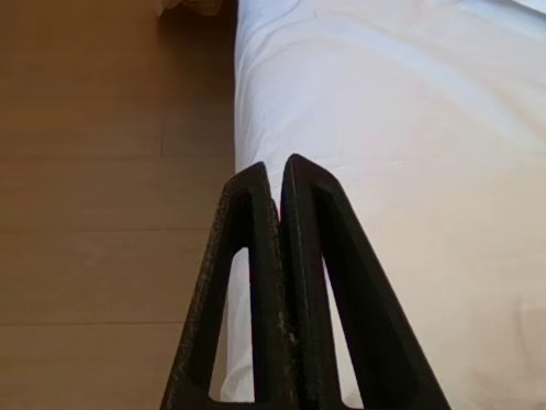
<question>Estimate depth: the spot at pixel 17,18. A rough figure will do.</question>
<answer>About 1.7 meters from the camera.</answer>
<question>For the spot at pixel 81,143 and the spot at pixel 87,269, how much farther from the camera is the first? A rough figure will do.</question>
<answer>The spot at pixel 81,143 sits 0.2 meters further back.</answer>
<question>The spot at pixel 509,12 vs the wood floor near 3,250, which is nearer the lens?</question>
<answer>That would be the spot at pixel 509,12.</answer>
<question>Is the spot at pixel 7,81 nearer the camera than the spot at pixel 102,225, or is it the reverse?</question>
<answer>That would be the spot at pixel 102,225.</answer>
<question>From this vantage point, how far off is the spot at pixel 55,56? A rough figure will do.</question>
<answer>1.6 meters, roughly.</answer>
